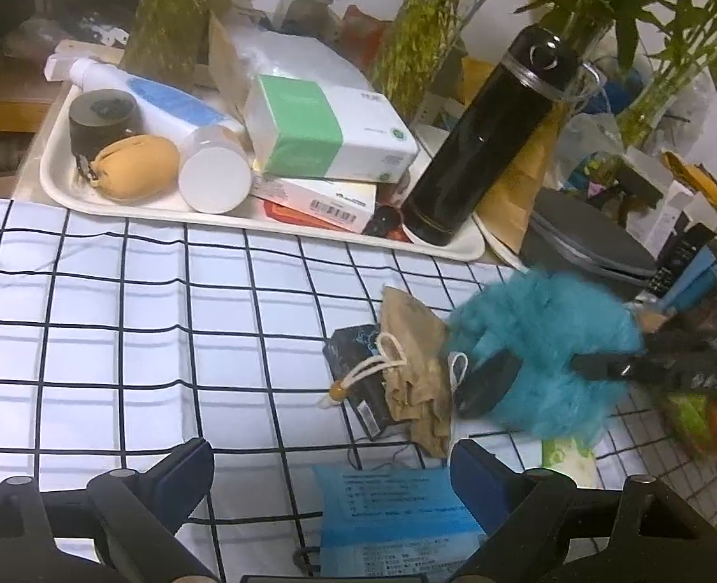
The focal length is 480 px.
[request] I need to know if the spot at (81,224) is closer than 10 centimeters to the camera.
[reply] No
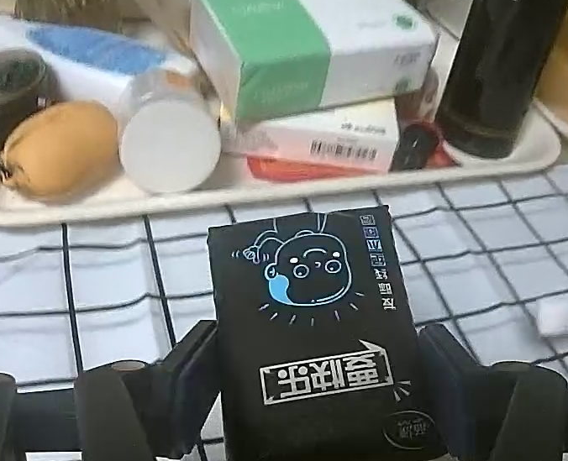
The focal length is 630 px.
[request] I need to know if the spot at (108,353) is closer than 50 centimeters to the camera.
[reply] Yes
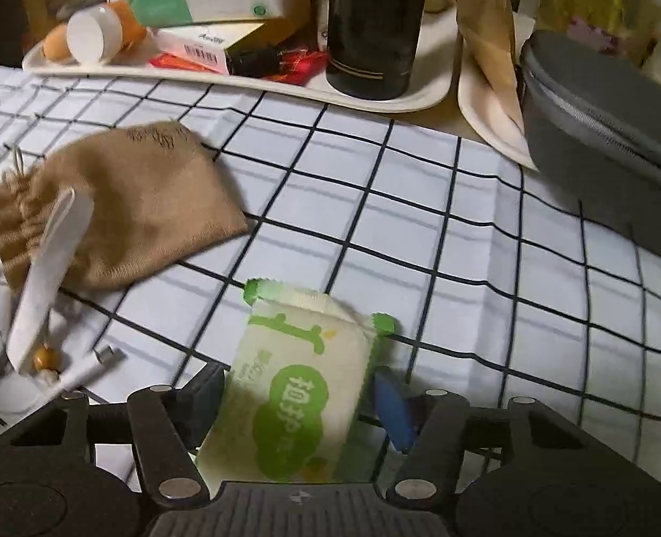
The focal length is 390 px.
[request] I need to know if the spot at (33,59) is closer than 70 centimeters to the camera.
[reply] Yes
